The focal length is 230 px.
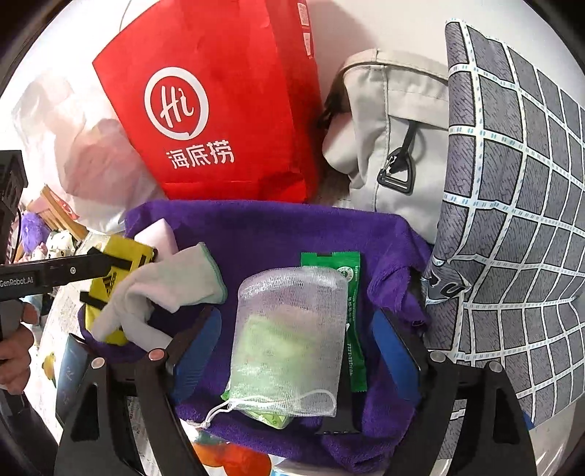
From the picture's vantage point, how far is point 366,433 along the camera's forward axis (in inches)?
4.17

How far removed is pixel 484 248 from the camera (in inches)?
4.57

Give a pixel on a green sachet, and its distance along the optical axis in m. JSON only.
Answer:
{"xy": [353, 311], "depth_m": 0.172}

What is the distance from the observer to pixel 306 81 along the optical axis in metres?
0.175

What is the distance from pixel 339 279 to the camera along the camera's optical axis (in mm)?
169

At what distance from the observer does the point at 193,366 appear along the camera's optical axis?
71 millimetres

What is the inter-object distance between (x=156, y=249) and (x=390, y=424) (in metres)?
0.258

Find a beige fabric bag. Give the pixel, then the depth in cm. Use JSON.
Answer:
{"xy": [395, 139], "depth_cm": 16.2}

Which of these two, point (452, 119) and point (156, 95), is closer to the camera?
point (452, 119)

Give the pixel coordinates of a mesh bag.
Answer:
(288, 340)

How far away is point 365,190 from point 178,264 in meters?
0.184

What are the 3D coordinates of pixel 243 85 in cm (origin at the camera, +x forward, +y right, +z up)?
(14.4, -4.4, 13.3)

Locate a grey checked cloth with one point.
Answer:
(512,219)

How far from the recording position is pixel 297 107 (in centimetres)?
17.0

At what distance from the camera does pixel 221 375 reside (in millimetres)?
160

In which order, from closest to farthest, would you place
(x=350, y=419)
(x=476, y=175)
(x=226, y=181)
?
(x=476, y=175), (x=350, y=419), (x=226, y=181)

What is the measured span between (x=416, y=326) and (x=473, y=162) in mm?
112

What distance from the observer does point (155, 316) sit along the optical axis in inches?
7.71

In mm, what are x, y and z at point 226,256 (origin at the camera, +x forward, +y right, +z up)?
(233, -77, -8)

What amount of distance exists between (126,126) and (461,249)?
1.197 feet
